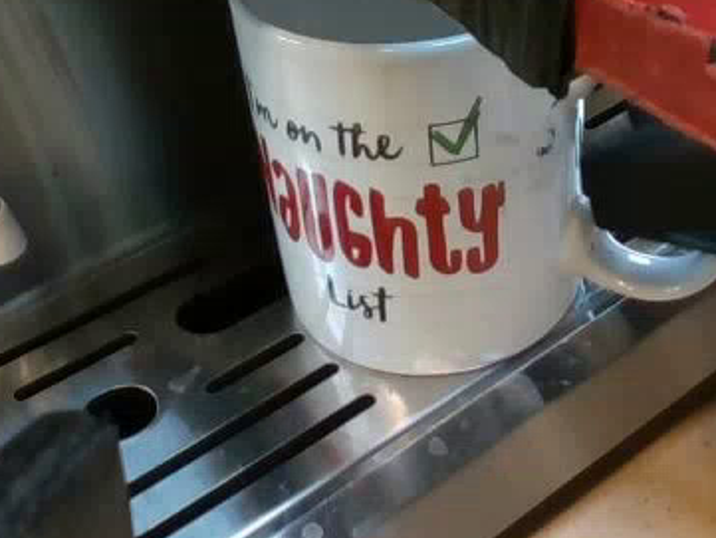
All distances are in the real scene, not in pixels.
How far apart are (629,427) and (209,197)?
143 millimetres

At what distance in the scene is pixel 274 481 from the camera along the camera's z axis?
0.282m

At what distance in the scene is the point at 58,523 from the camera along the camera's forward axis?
0.105 metres

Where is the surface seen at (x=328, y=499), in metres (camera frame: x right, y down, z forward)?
(-0.007, 0.052, 0.278)

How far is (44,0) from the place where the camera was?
307mm

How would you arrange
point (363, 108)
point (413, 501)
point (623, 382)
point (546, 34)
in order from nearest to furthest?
point (546, 34)
point (363, 108)
point (413, 501)
point (623, 382)

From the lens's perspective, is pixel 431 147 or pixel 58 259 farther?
pixel 58 259

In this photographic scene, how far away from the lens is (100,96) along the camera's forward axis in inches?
12.95

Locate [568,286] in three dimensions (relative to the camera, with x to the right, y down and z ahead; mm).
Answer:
(55, 5, 312)

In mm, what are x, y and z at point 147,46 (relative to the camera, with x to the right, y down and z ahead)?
(-57, -61, 331)

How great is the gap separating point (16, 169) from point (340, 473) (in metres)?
0.120

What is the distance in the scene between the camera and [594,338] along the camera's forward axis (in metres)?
0.314

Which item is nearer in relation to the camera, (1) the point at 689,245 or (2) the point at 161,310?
(1) the point at 689,245

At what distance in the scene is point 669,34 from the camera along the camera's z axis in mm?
152

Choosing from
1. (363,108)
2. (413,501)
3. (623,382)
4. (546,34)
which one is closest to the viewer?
(546,34)

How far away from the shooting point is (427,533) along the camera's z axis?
0.941ft

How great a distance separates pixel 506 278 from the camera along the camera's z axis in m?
0.286

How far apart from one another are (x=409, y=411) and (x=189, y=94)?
0.117m

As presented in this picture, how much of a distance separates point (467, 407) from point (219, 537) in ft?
0.221

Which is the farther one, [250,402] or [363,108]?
[250,402]

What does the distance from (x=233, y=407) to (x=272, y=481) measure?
0.027 meters

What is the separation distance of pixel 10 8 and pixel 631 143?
15.5 cm

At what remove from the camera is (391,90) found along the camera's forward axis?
24.5cm
